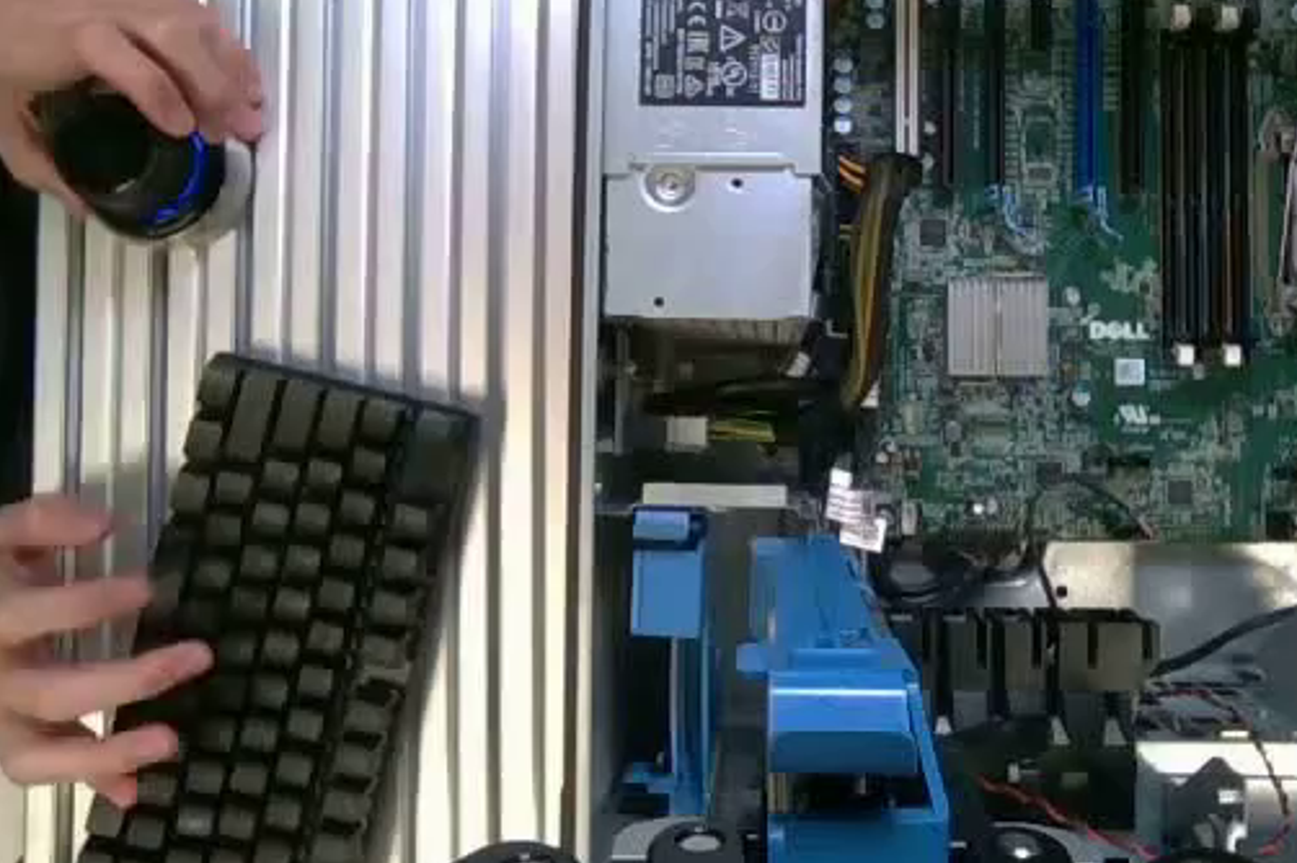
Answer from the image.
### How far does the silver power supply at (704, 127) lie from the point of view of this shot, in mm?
Somewhere near 306 millimeters.

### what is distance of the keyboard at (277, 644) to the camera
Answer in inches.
That's 17.1 inches.

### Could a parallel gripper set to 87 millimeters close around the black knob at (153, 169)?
Yes

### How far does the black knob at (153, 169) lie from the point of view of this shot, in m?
Around 0.431 meters.

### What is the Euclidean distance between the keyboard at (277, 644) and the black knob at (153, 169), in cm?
About 21.0 centimeters, straight-line.

